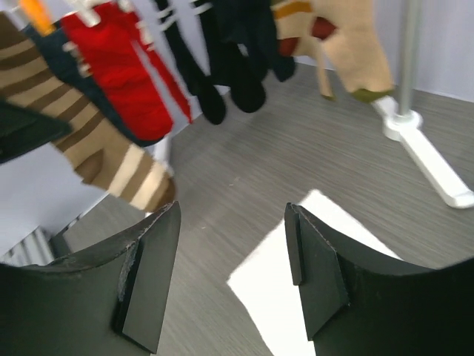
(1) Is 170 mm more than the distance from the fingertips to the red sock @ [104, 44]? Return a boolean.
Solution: False
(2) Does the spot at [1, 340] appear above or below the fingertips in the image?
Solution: Below
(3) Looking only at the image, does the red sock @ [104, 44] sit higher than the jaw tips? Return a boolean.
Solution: True
